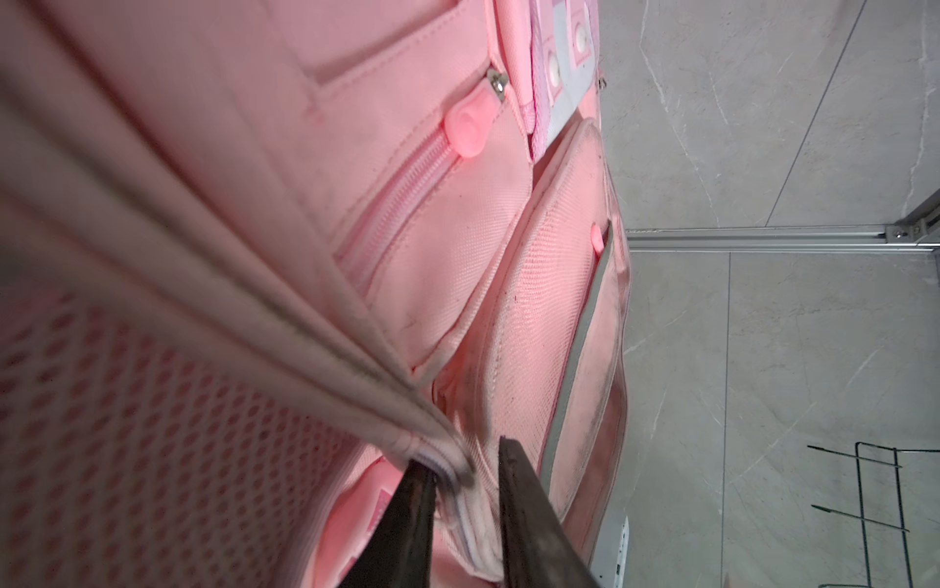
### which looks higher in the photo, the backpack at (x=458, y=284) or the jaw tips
In the photo, the backpack at (x=458, y=284) appears higher than the jaw tips.

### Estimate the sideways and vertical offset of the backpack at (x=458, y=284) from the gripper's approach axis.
Aligning the claw with the backpack at (x=458, y=284) in the gripper's own frame takes 0.4 cm left and 4.0 cm up.

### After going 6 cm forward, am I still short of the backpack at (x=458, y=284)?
no

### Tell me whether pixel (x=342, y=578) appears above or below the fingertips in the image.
Pixel (x=342, y=578) appears below the fingertips in the image.

